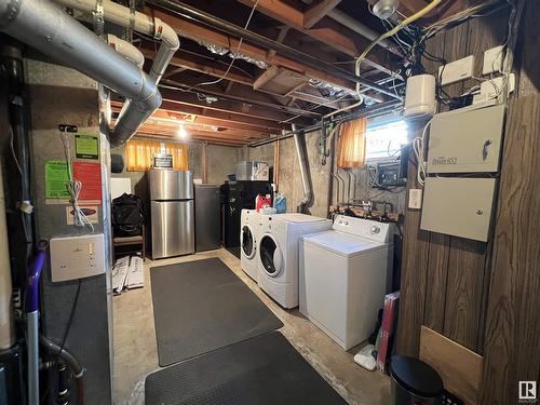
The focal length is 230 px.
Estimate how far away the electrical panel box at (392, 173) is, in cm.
230.3
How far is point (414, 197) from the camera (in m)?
1.491
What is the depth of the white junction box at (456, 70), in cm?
127.8
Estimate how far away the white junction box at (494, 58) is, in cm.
115.3
